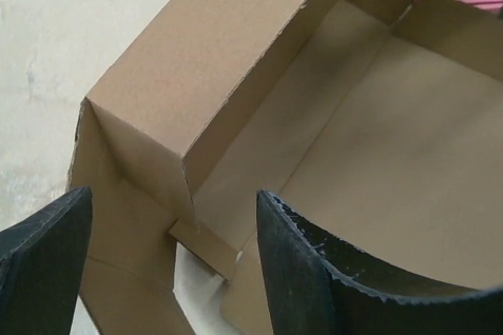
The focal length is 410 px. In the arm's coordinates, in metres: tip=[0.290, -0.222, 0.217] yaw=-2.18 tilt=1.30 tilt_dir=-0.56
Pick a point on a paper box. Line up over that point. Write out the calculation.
Paper box: at (302, 74)
Going straight down, the gripper lands at: (220, 268)
Error right in the image ≈ 0.078 m
Error up in the image ≈ 0.166 m
Image right, in the arm's axes = (cos(yaw), sin(yaw)) = (cos(-2.18), sin(-2.18)) = (-0.572, -0.820)
Image up, in the arm's axes = (-sin(yaw), cos(yaw)) = (0.820, -0.572)
Move = error right * image right + error up * image up = 0.078 * (-0.572, -0.820) + 0.166 * (0.820, -0.572) = (0.092, -0.159) m
New position = tip + move = (0.290, -0.222) + (0.092, -0.159) = (0.382, -0.381) m
Length of the move = sqrt(0.092^2 + (-0.159)^2) = 0.184 m
Lined up before moving (within 0.02 m)? 0.184 >= 0.02, so no
